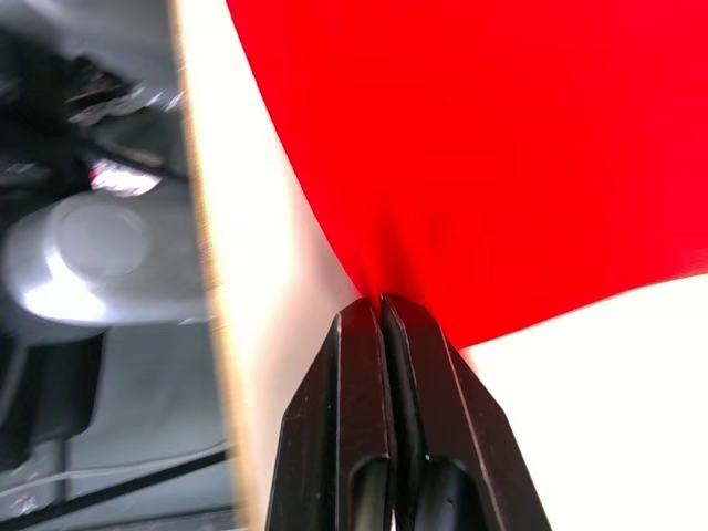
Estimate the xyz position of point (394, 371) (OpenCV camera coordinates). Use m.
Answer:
(0.007, 0.018, 0.071)

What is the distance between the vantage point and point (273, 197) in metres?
0.121

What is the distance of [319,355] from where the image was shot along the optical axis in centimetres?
7.4

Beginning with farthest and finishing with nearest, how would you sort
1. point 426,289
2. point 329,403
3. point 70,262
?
point 70,262 → point 426,289 → point 329,403

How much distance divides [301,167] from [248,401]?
0.212 feet

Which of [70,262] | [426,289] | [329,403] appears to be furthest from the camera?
[70,262]

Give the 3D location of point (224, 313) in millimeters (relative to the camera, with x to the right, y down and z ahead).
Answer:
(-36, 14, 119)

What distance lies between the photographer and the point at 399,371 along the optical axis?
0.226ft

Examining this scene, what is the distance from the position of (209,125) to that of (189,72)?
24mm

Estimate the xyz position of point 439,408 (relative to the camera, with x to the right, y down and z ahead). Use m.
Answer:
(0.012, 0.020, 0.060)

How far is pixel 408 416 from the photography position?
0.204 ft

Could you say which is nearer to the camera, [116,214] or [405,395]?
[405,395]

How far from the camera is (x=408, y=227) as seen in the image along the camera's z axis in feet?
0.343

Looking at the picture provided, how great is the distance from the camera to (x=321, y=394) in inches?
2.51

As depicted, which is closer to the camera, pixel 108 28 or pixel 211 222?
pixel 211 222

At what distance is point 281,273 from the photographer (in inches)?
4.51

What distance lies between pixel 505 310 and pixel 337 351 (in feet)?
0.166

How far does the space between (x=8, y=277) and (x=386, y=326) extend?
0.290 metres

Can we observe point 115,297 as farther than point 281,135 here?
Yes

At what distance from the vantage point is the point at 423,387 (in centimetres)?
6.3

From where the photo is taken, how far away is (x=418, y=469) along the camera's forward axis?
2.24 inches
